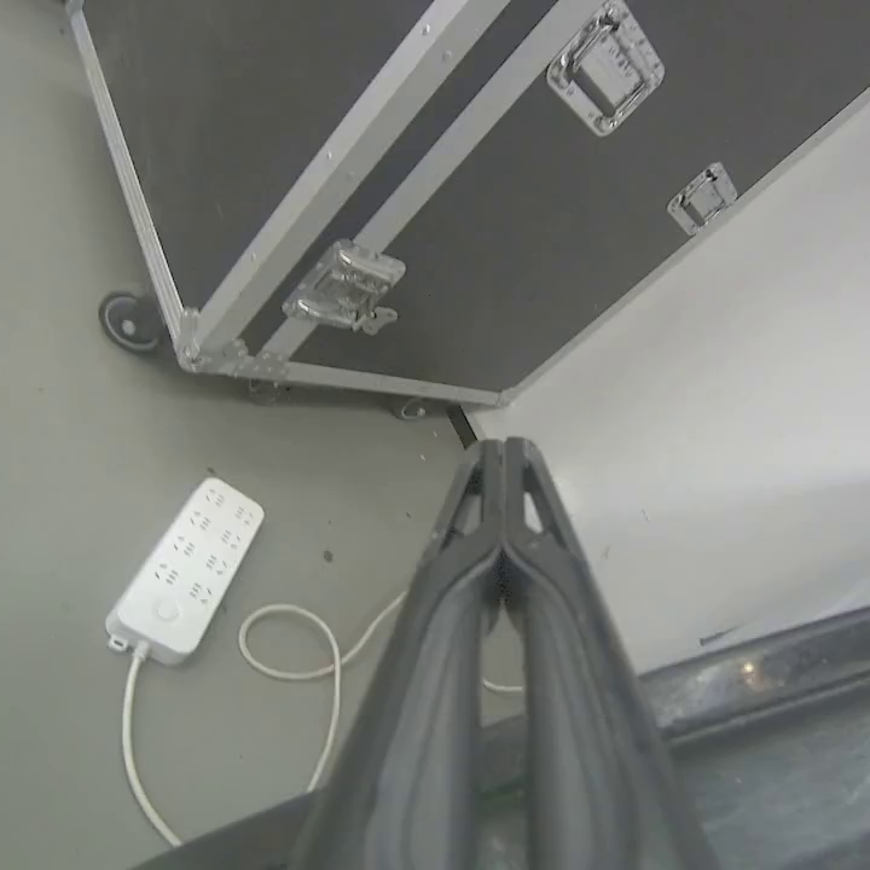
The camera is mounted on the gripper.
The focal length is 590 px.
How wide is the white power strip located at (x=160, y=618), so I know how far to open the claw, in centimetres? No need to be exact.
10
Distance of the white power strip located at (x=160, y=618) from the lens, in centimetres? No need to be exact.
65
